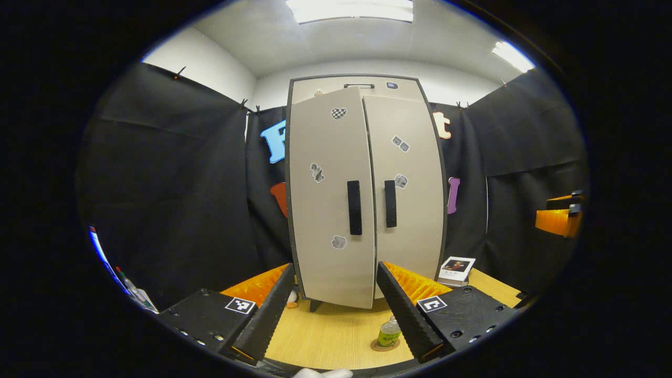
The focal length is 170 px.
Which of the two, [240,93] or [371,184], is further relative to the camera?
[240,93]

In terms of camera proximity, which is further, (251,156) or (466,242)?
(251,156)

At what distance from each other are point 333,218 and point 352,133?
25.2cm

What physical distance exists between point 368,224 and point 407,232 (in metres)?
0.13

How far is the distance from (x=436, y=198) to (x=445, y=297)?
1.447 ft

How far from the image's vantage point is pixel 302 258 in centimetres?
45.6

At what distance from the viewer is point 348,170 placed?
1.367ft

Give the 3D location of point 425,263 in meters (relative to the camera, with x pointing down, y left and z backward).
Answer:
(0.255, -0.272, -0.444)

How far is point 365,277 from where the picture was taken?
402mm

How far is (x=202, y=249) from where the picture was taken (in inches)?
25.05

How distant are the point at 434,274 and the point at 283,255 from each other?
3.500 ft

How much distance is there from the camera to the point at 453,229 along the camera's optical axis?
2.887ft

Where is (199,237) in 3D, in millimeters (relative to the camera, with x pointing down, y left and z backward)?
(269, 741, -639)

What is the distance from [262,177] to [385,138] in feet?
3.20

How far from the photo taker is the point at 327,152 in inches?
17.04

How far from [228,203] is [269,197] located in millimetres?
316

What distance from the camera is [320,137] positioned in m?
0.44

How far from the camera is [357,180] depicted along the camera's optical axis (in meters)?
0.40

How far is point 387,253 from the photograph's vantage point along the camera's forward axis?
42.8 centimetres

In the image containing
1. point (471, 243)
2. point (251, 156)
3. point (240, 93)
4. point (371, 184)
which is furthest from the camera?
point (240, 93)

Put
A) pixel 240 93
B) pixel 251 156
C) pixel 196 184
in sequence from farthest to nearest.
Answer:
pixel 240 93 → pixel 251 156 → pixel 196 184

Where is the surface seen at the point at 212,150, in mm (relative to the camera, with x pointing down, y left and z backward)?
(-278, 741, -761)
